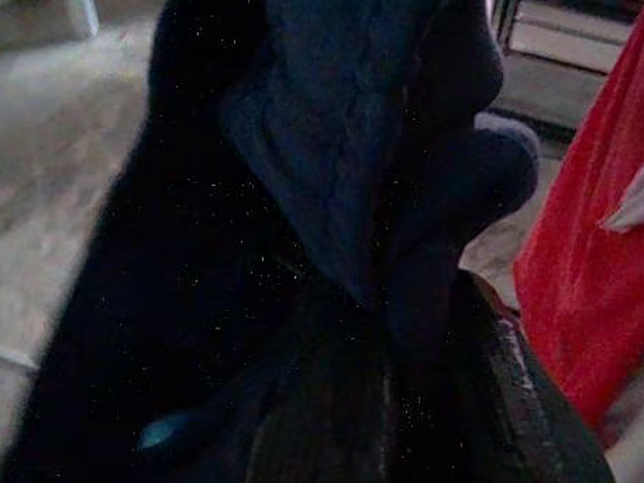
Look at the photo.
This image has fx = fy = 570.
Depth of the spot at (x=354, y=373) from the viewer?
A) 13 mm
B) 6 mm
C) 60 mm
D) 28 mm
C) 60 mm
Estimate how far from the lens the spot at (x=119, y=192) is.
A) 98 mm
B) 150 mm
A) 98 mm
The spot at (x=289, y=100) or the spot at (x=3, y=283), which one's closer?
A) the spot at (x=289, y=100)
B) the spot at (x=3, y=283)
A) the spot at (x=289, y=100)
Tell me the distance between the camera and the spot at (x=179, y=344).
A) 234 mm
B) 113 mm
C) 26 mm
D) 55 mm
B) 113 mm
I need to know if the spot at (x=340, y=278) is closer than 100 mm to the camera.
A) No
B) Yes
B) Yes
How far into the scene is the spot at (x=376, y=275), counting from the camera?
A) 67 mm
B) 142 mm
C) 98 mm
A) 67 mm
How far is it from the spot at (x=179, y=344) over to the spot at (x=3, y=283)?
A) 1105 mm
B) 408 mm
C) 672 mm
A) 1105 mm
